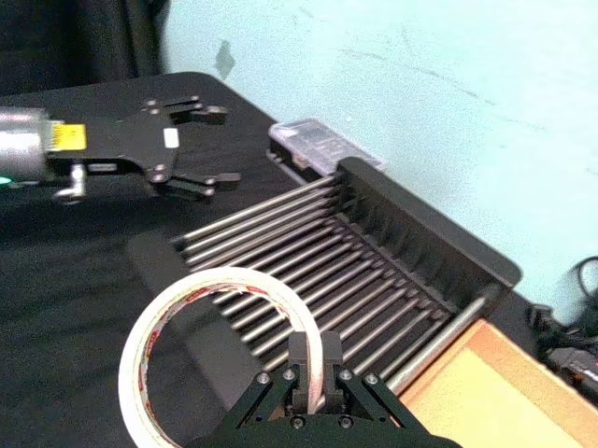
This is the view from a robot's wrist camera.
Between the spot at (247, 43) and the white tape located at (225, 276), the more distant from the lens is the spot at (247, 43).
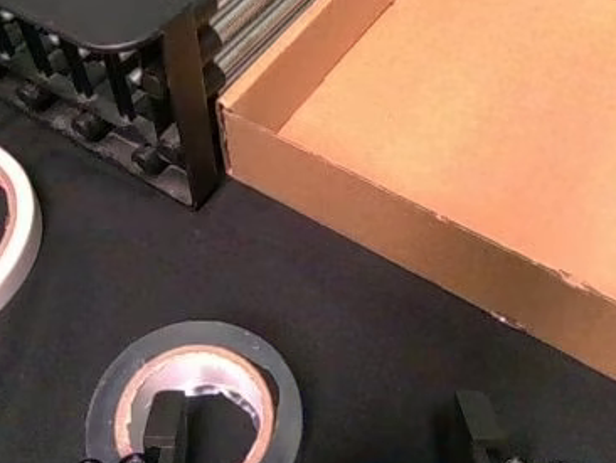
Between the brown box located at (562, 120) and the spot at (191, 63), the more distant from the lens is the brown box located at (562, 120).
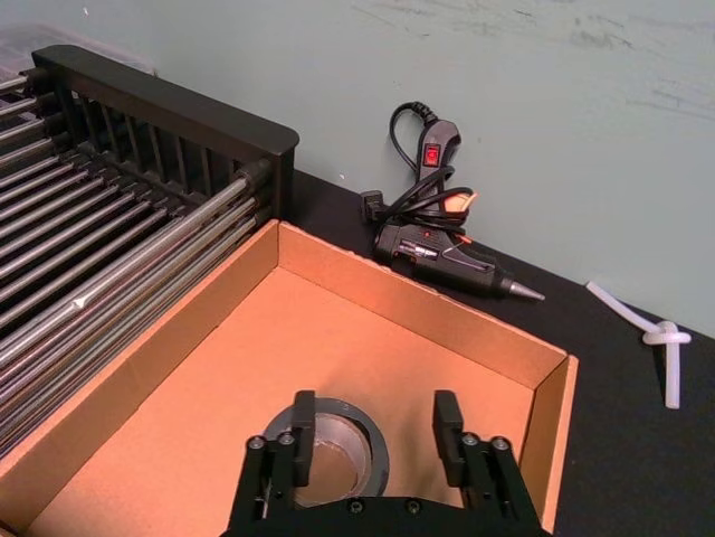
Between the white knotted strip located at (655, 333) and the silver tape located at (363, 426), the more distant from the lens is the white knotted strip.
